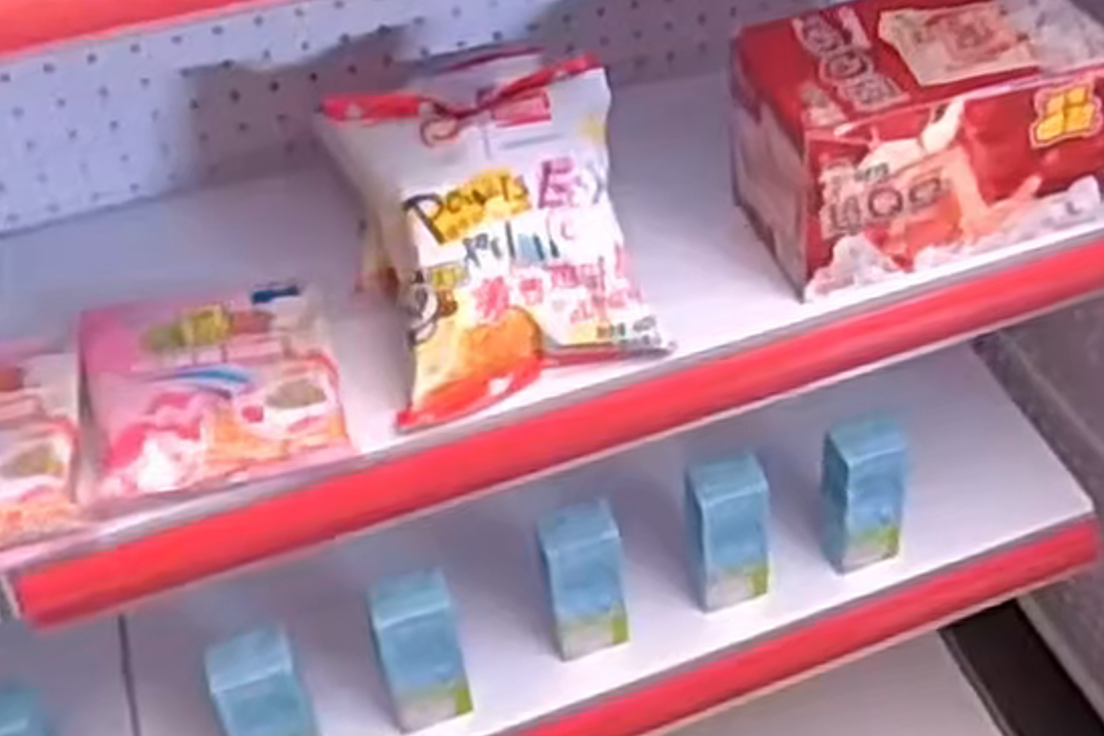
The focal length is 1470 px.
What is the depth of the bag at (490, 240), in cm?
80.8
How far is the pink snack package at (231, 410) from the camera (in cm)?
79.6
